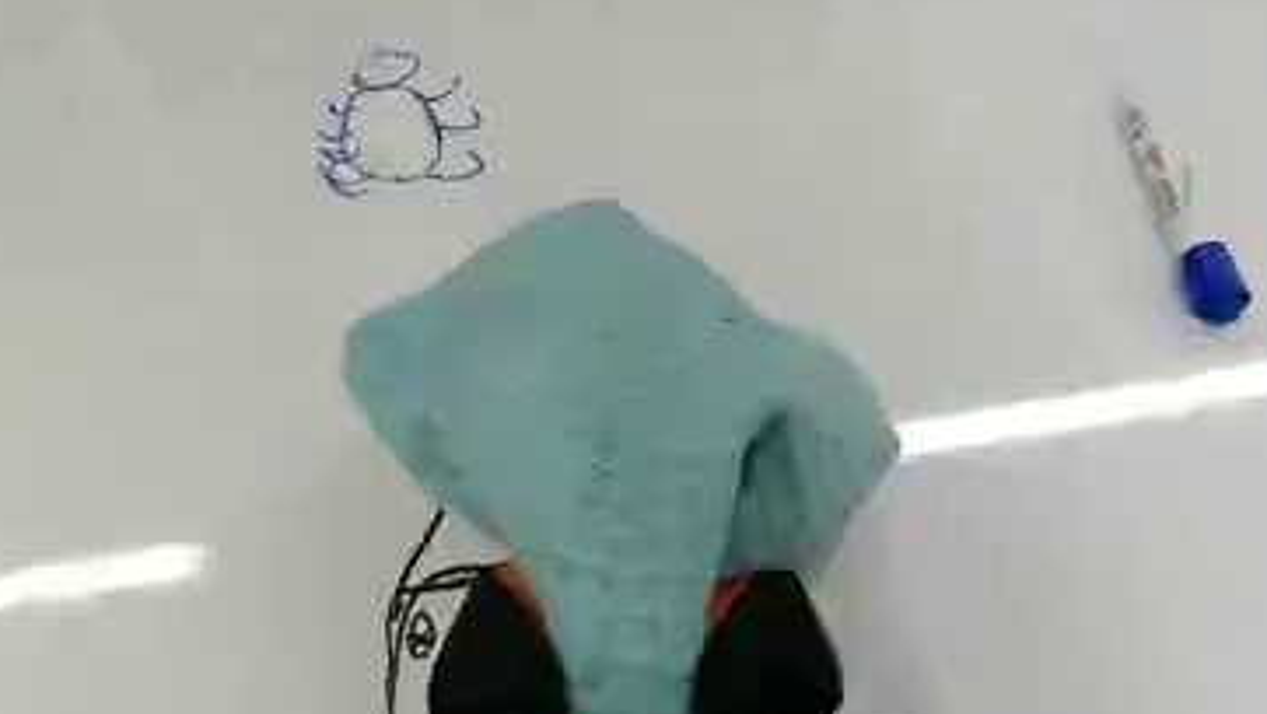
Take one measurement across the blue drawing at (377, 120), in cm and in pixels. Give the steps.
Real size ≈ 7.1 cm
Opposite edges: (321, 129), (473, 105)
Apparent size = √((473 − 321)² + (129 − 105)²) = 154 px
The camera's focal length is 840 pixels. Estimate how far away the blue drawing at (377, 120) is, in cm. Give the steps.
Depth = focal length × real size / apparent size = 840 × 7.1 / 154 = 38.7 cm
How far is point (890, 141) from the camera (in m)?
0.364
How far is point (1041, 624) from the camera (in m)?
0.258
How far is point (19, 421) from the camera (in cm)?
31.3
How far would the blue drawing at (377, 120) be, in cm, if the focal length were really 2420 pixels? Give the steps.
Depth = focal length × real size / apparent size = 2420 × 7.1 / 154 = 111.6 cm
